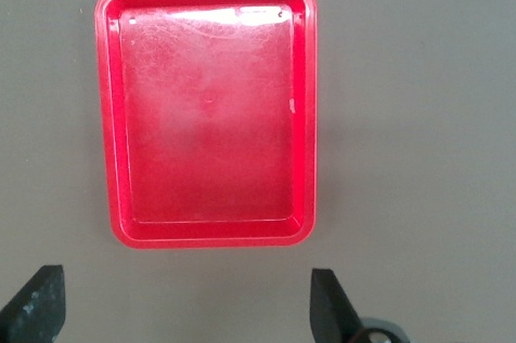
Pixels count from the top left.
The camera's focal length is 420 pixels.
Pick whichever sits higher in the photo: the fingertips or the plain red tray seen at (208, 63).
the plain red tray seen at (208, 63)
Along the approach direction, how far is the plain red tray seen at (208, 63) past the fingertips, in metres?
0.39
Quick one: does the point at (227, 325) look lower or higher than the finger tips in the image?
lower
